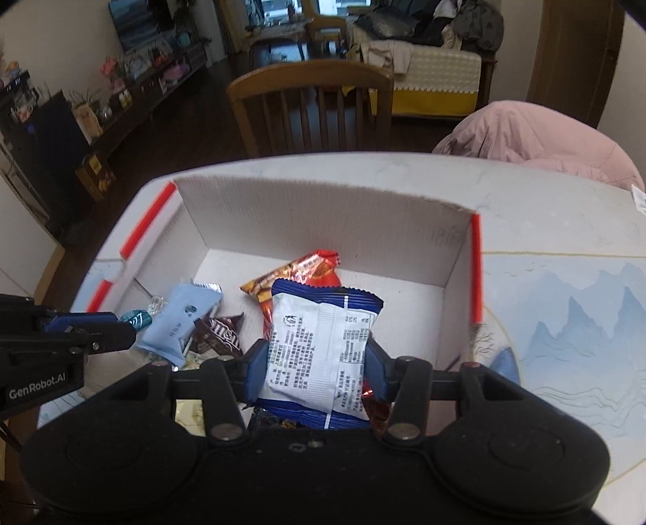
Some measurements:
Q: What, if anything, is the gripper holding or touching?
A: A blue and white snack packet
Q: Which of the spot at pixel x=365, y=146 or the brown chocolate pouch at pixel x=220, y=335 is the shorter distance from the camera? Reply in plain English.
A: The brown chocolate pouch at pixel x=220, y=335, by the look of it.
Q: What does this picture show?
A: A black gripper holds a printed packet over an open white box of assorted wrapped snacks on a table, with a wooden chair and a room behind it.
